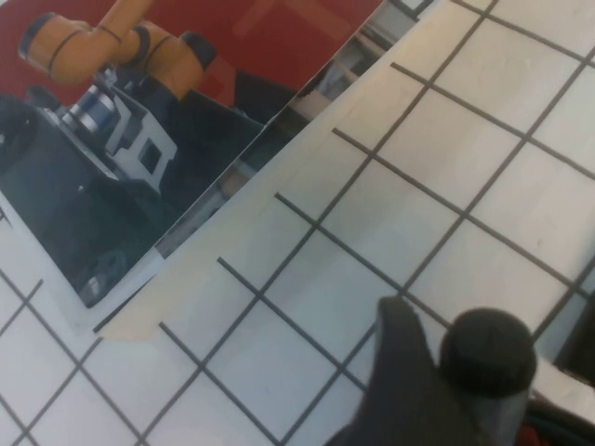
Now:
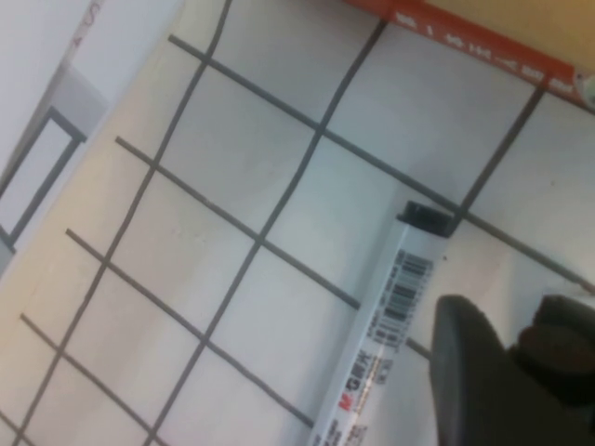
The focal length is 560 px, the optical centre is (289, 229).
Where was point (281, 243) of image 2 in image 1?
out of view
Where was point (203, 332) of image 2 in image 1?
[525, 134]
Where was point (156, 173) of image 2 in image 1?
[487, 19]
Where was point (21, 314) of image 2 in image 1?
[334, 128]
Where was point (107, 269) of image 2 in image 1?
[429, 91]
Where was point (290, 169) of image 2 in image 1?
out of view
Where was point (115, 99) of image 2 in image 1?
out of view
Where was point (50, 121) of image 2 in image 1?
out of view
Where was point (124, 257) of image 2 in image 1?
[448, 81]
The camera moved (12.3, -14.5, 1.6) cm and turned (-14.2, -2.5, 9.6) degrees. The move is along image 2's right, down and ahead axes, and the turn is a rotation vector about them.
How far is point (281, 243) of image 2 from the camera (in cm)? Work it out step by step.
Match in image 1: out of view, so can't triangulate
Depth ≈ 18.2 cm
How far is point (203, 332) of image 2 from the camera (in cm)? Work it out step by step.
Match in image 1: (525, 134)
Lens distortion: small
Corrected for the turn = (525, 134) rotated by (14.2, 2.5, -9.6) degrees = (543, -68)
Disparity in y = -68 - 332 = -400 px
Pixels from centre = -68 - 229 = -297 px
Depth = (focal length × move down - pixels from centre × move ahead) / disparity = (560 × (-14.5) - (-297) × 1.6) / (-400) = (-8120 - (-475.2)) / (-400) = -7644.8 / (-400) = 19.1 cm
